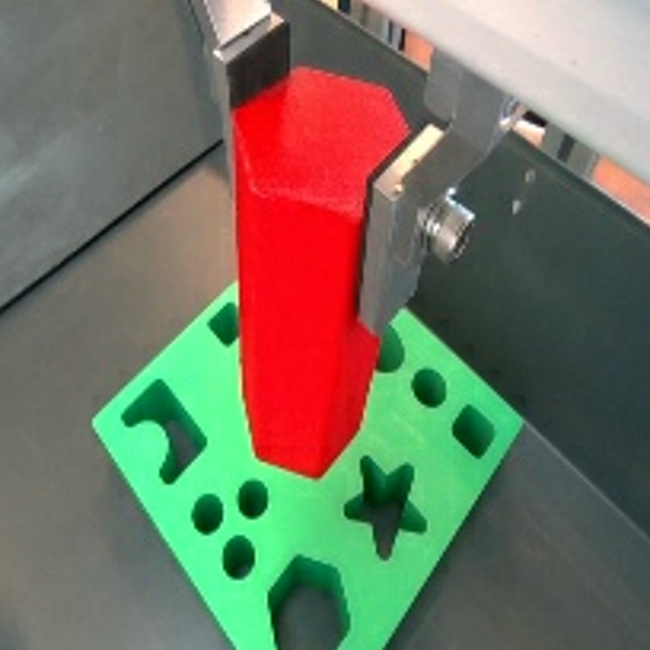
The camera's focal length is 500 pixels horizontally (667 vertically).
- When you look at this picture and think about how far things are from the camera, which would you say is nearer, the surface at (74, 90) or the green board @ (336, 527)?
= green board @ (336, 527)
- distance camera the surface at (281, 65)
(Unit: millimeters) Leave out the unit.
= 143
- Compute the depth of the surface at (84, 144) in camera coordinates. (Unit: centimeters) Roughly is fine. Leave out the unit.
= 49
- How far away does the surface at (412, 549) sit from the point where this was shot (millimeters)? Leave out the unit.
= 334
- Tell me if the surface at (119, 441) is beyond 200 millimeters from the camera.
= yes
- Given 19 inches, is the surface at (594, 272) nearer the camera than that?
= yes
